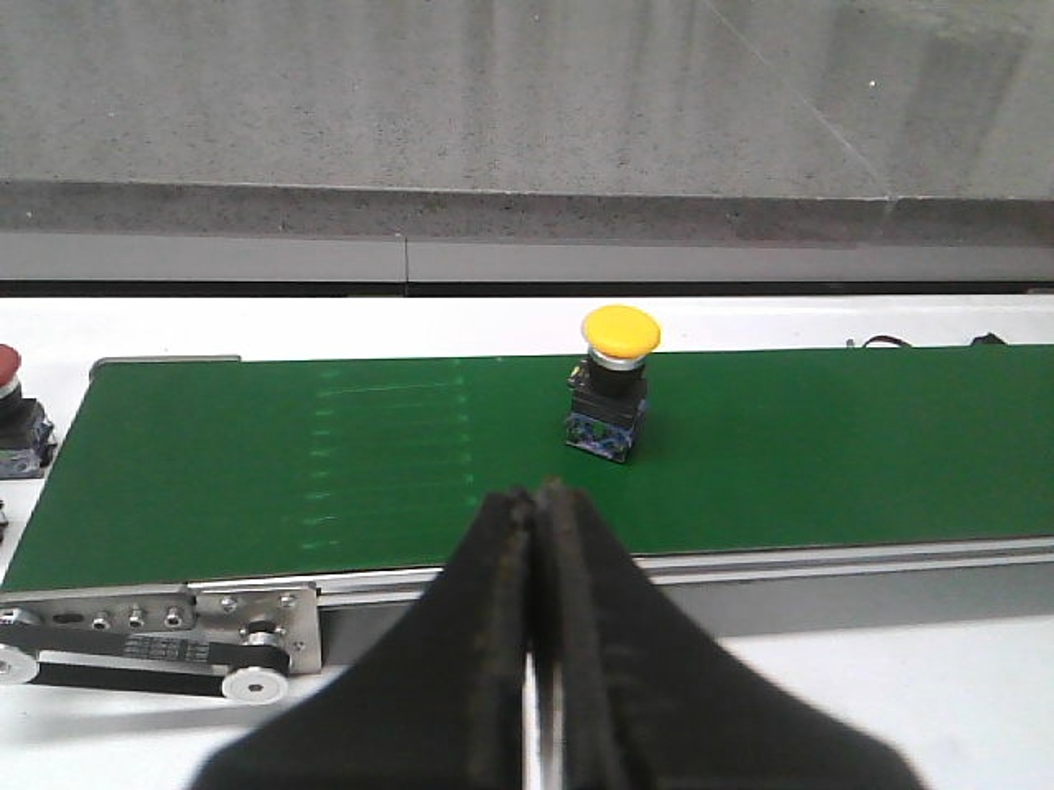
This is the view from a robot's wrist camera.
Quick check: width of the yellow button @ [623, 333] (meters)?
About 0.036 m.
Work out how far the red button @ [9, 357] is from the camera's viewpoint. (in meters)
About 0.438 m.
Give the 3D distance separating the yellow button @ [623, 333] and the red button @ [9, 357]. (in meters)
About 0.330 m.
